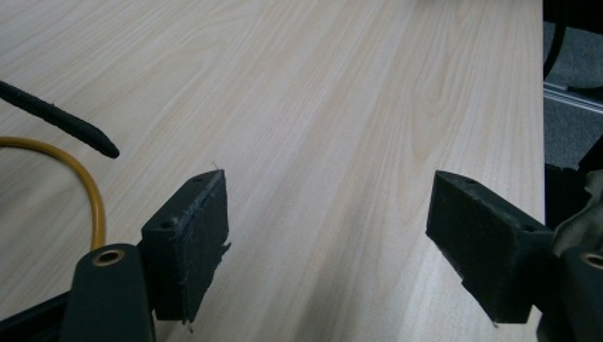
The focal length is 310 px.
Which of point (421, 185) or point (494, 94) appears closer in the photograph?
point (421, 185)

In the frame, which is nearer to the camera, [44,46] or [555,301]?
[555,301]

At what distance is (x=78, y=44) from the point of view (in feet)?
0.76

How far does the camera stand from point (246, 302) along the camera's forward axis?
0.449 feet

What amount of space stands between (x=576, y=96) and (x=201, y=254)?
1653mm

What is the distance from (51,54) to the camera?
0.740 feet

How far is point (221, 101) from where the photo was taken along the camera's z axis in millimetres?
203

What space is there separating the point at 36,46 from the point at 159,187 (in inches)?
6.76

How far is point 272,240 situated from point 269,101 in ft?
0.31

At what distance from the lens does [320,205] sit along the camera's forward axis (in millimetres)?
164

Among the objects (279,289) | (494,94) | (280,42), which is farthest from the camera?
(280,42)

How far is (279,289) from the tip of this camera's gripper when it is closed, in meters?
0.06

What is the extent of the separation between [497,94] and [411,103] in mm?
63

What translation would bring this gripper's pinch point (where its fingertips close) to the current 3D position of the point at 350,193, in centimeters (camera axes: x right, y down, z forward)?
(1.7, 0.4, 5.4)

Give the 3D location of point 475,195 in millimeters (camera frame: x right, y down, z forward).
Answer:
(46, 6, 81)

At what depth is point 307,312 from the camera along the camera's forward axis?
5.33 inches

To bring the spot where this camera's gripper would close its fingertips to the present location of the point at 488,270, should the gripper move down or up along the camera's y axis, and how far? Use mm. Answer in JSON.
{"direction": "down", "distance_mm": 17}

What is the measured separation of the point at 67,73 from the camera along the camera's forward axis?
0.706 ft

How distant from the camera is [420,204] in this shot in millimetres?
165

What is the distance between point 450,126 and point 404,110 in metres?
0.03

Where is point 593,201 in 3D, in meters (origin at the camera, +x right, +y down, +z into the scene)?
(0.263, 0.027, 0.277)

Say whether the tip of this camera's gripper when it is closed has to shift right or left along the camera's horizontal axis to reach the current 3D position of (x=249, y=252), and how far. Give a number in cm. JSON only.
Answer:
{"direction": "left", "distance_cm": 3.5}

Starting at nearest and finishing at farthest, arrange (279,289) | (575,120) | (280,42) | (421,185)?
1. (279,289)
2. (421,185)
3. (280,42)
4. (575,120)

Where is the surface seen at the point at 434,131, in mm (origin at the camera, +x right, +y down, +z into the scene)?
(83, -25, 193)

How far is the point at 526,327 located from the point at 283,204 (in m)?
0.12

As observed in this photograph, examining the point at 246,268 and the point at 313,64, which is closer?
the point at 246,268

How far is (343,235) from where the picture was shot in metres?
0.15
